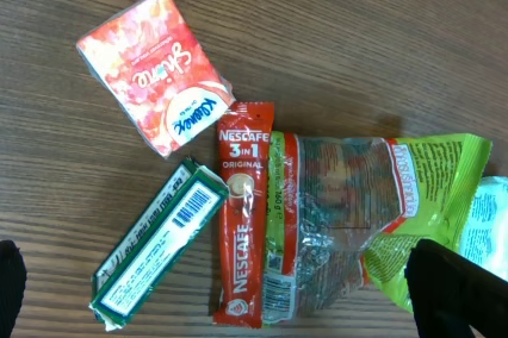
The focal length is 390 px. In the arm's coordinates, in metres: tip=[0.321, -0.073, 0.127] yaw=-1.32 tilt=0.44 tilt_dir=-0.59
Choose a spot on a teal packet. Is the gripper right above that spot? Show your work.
Teal packet: pixel (191, 195)
Going straight down, the gripper lands at: (136, 143)
Offset right in the image ≈ 0.024 m
Offset up in the image ≈ -0.023 m
Image right, in the arm's axes = (cos(yaw), sin(yaw)) = (cos(-1.32), sin(-1.32)) = (0.248, -0.969)
Image up, in the arm's axes = (-sin(yaw), cos(yaw)) = (0.969, 0.248)
Move = offset right * image right + offset up * image up = 0.024 * (0.248, -0.969) + (-0.023) * (0.969, 0.248) = (-0.016, -0.029) m
Goal = tip + move = (0.321, -0.073) + (-0.016, -0.029) = (0.305, -0.102) m
Distance to move = sqrt((-0.016)^2 + (-0.029)^2) = 0.033 m
Lined up (within 0.02 m)? 0.033 >= 0.02, so no
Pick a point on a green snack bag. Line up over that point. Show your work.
Green snack bag: pixel (440, 161)
Going straight down, the gripper lands at: (136, 143)
Offset right in the image ≈ 0.196 m
Offset up in the image ≈ -0.015 m
Image right, in the arm's axes = (cos(yaw), sin(yaw)) = (cos(-1.32), sin(-1.32)) = (0.248, -0.969)
Image up, in the arm's axes = (-sin(yaw), cos(yaw)) = (0.969, 0.248)
Move = offset right * image right + offset up * image up = 0.196 * (0.248, -0.969) + (-0.015) * (0.969, 0.248) = (0.034, -0.194) m
Goal = tip + move = (0.321, -0.073) + (0.034, -0.194) = (0.355, -0.267) m
Distance to move = sqrt(0.034^2 + (-0.194)^2) = 0.197 m
Lined up before the move (within 0.02 m)? 0.197 >= 0.02, so no
